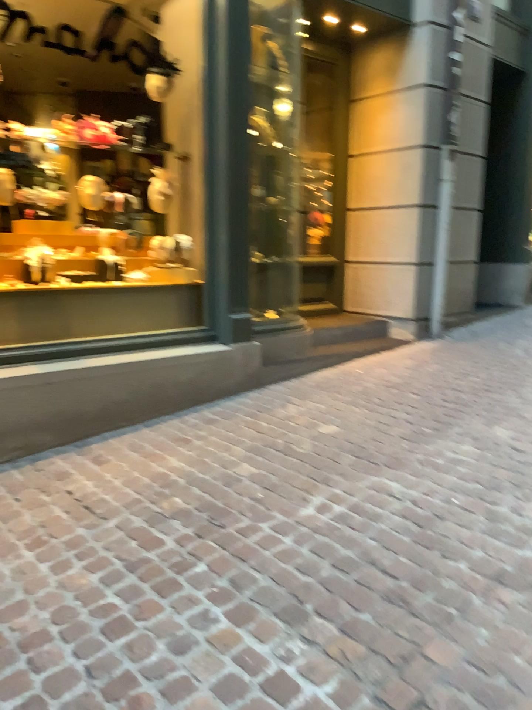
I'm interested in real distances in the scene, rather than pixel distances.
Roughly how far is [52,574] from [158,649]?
57 centimetres

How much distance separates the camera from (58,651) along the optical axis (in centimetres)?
171

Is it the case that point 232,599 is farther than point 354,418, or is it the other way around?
point 354,418

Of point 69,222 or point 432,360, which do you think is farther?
point 432,360

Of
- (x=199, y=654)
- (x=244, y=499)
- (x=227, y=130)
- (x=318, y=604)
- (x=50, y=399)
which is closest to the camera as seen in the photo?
(x=199, y=654)

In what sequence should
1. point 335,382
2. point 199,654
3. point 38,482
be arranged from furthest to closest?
point 335,382 > point 38,482 > point 199,654

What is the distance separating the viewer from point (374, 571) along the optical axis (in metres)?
2.02

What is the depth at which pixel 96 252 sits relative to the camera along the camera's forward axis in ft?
12.9

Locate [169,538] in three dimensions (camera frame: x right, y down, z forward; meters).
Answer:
(-0.37, 0.73, 2.27)

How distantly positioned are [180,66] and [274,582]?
3458mm

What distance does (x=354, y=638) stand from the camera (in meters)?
1.72

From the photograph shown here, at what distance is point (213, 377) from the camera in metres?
3.84

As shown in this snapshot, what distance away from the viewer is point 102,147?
3.74 meters

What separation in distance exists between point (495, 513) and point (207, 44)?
3.14m

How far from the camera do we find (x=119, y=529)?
2.34 metres

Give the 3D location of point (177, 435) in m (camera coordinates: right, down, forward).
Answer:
(-0.49, 0.49, 3.31)

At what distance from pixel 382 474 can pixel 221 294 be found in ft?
5.52

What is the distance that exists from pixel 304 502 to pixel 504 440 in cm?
119

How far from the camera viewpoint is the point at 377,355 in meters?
4.70

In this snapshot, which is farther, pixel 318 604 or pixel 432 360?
pixel 432 360

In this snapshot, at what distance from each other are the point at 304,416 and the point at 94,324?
1.40m

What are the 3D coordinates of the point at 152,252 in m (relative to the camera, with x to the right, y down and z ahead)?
(-0.79, -0.66, 4.13)

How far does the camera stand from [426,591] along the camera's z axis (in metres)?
1.90
